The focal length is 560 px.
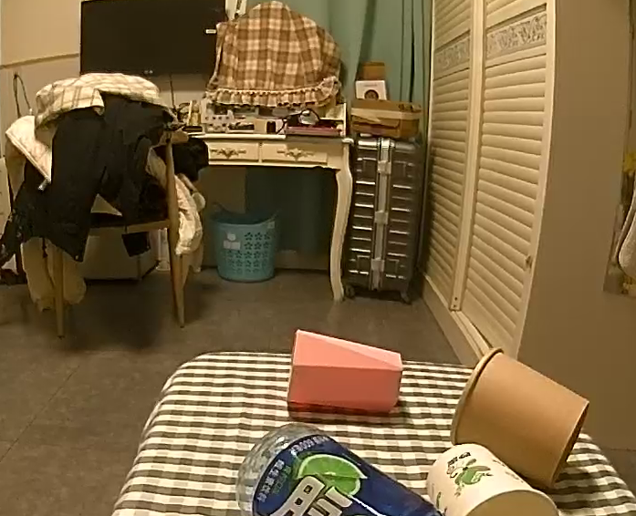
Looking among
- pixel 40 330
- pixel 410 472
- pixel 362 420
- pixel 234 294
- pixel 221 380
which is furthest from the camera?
pixel 234 294

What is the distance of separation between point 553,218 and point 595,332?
31.4cm

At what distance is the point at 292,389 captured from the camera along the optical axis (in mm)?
455

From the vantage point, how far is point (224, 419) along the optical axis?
444mm

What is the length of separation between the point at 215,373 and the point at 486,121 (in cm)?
159.1

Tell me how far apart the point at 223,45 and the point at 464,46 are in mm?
1097

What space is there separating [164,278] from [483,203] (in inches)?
56.13

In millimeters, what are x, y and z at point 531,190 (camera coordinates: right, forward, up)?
(550, 1384, 196)

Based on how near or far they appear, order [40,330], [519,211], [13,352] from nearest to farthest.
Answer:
1. [519,211]
2. [13,352]
3. [40,330]

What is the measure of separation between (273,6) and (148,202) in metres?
1.303

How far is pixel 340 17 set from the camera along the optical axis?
8.448ft

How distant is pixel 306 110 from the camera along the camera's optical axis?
2.461 meters

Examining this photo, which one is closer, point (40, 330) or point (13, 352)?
point (13, 352)

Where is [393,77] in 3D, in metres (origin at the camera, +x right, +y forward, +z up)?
(0.379, 2.629, 0.888)

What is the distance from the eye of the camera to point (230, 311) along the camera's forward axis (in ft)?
7.219

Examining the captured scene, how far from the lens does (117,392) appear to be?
4.875 ft

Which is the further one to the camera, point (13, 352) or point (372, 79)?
point (372, 79)

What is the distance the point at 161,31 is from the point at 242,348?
1672 mm

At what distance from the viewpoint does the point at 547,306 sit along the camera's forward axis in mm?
1281

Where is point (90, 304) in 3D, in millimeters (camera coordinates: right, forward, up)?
(-943, 2212, -167)

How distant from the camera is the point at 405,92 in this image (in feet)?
8.666

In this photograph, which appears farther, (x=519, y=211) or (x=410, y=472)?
(x=519, y=211)

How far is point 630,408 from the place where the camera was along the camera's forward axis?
4.426 ft
